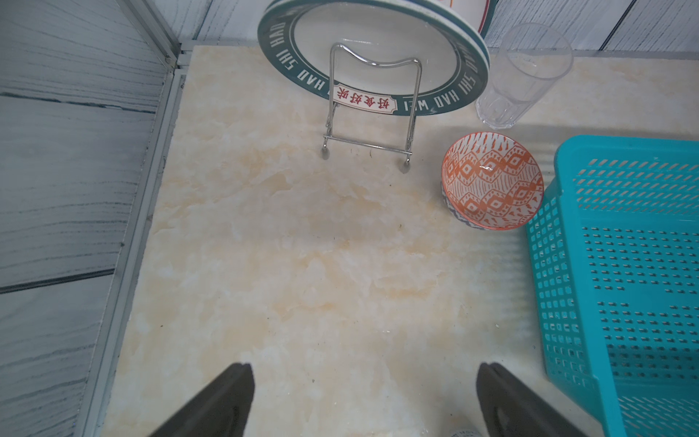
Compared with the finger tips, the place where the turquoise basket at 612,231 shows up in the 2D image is higher.
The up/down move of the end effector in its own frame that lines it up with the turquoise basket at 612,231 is 5 centimetres down.
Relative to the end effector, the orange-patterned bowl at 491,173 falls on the right.
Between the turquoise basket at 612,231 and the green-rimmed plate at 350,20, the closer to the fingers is the green-rimmed plate.
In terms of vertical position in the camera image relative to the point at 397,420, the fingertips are further up.
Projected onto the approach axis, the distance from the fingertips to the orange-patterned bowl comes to 25 centimetres.
